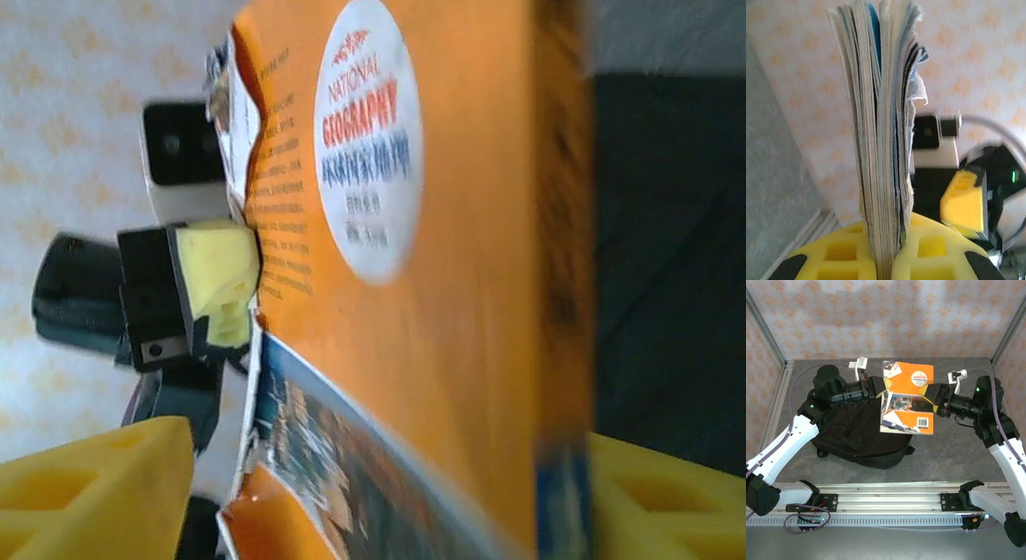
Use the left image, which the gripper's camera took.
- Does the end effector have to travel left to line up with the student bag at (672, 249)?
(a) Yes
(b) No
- (b) No
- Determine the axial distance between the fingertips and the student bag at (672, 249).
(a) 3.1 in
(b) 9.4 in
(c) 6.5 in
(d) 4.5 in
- (b) 9.4 in
